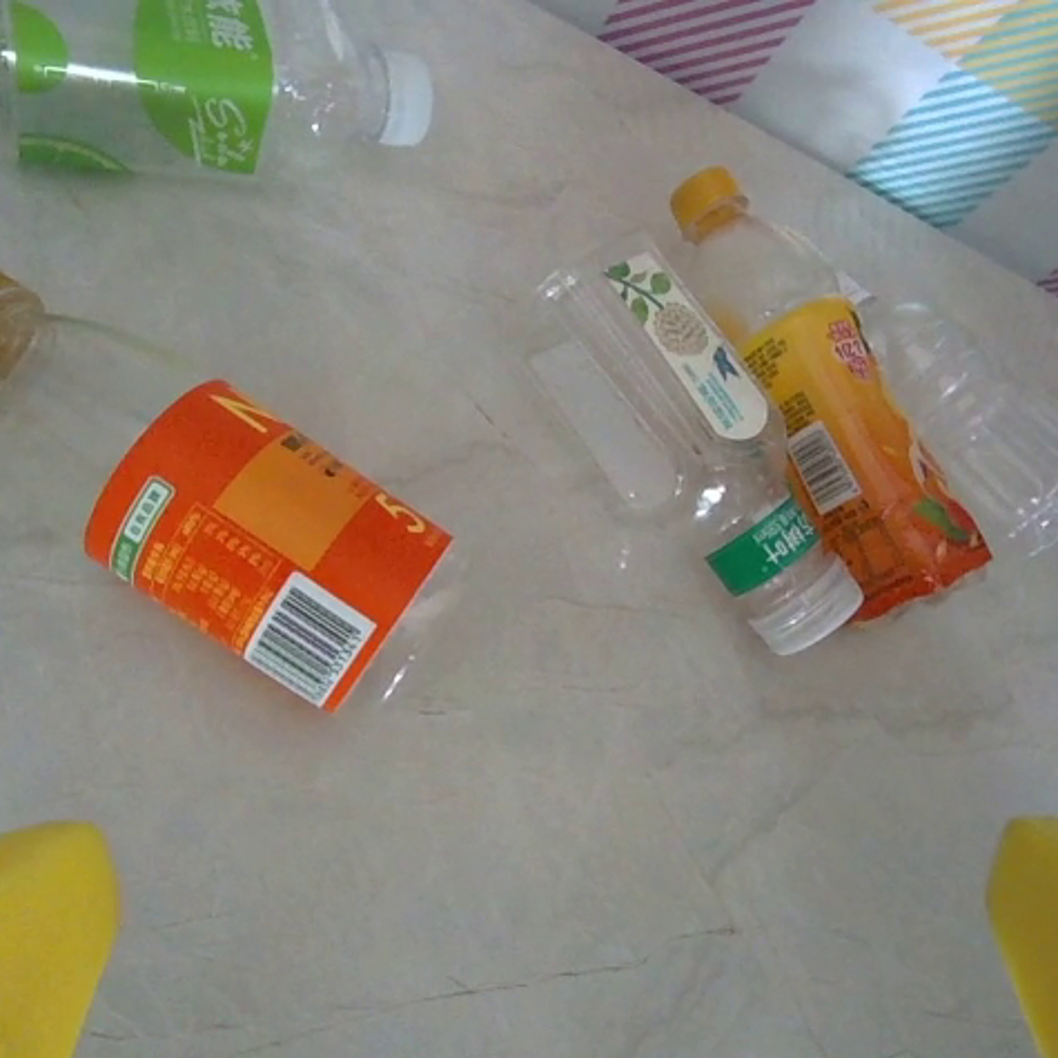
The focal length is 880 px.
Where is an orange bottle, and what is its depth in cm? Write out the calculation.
Pixel: (266, 546)
Edge pixels: (95, 560), (216, 379)
Apparent size = √((216 − 95)² + (560 − 379)²) = 218 px
Physical size ≈ 5.4 cm
Distance from the camera = focal length × physical size ÷ apparent size = 880 × 5.4 ÷ 218 = 21.8 cm
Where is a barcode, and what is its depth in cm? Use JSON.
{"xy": [312, 644], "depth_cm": 21.2}
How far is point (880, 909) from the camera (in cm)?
32.4
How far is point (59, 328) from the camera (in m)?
0.265
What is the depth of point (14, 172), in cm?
27.8
